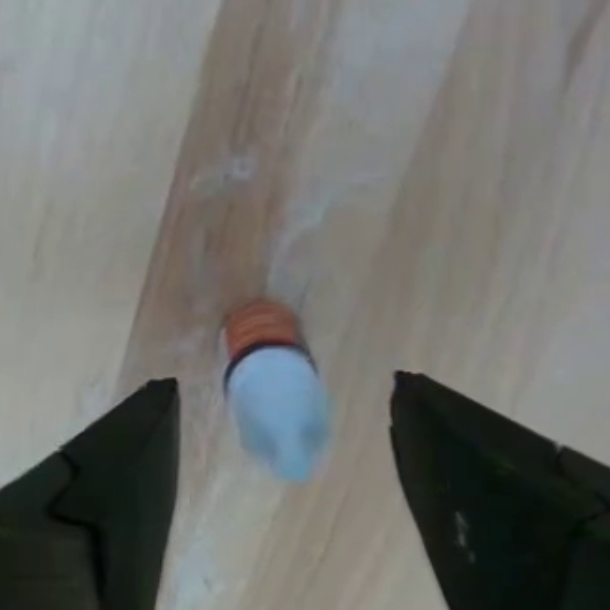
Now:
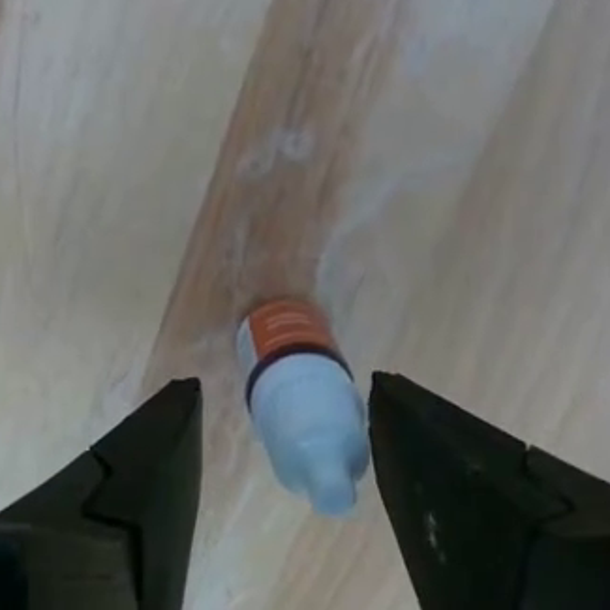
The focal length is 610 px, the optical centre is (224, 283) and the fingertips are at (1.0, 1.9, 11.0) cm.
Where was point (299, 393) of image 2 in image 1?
[266, 384]
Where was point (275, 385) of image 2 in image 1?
[245, 378]
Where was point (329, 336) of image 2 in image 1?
[292, 332]
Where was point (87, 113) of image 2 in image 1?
[56, 147]
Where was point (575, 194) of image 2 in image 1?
[498, 198]
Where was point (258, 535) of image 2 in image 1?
[232, 527]
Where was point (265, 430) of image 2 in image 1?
[238, 420]
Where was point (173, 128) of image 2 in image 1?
[132, 156]
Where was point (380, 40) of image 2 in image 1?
[308, 74]
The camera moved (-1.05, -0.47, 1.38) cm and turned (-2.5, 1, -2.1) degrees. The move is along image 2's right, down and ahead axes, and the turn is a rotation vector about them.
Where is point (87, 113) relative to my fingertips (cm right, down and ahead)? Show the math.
Match in image 1: (56, 147)
Lens distortion: small
Without the rotation = (56, 147) rotated by (2.5, -1, 2.1) degrees = (48, 112)
Disparity in x = 48 - 87 = -39 px
Pixels from centre = 48 - 224 = -176 px
Depth = (focal length · move right - pixels from centre · move ahead) / disparity = (610 · (-1.05) - (-176) · 1.38) / (-39) = (-640.5 - (-242.88)) / (-39) = -397.62 / (-39) = 10.2 cm
Right of the camera = (x - centre x) · depth / focal length = (87 - 224) · 10.2 / 610 = -2.3 cm
Down from the camera = (y - centre y) · depth / focal length = (113 - 283) · 10.2 / 610 = -2.8 cm
From the fingertips = (right, down, depth) - fingertips = (-2.3, -2.8, 10.2) - (1.0, 1.9, 11.0) = (-3.3, -4.7, -0.8) cm
If I closed now, would that point be between the fingertips? no
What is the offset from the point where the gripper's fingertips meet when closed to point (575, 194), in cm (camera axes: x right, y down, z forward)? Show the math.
Match in image 1: (498, 198)
Lens distortion: small
Without the rotation = (498, 198) rotated by (2.5, -1, 2.1) degrees = (490, 181)
Disparity in x = 490 - 575 = -85 px
Pixels from centre = 490 - 224 = 266 px
Depth = (focal length · move right - pixels from centre · move ahead) / disparity = (610 · (-1.05) - 266 · 1.38) / (-85) = (-640.5 - 367.08) / (-85) = -1007.58 / (-85) = 11.9 cm
Right of the camera = (x - centre x) · depth / focal length = (575 - 224) · 11.9 / 610 = 6.8 cm
Down from the camera = (y - centre y) · depth / focal length = (194 - 283) · 11.9 / 610 = -1.7 cm
From the fingertips = (right, down, depth) - fingertips = (6.8, -1.7, 11.9) - (1.0, 1.9, 11.0) = (5.8, -3.6, 0.9) cm
If I closed now, would that point be between the fingertips? no
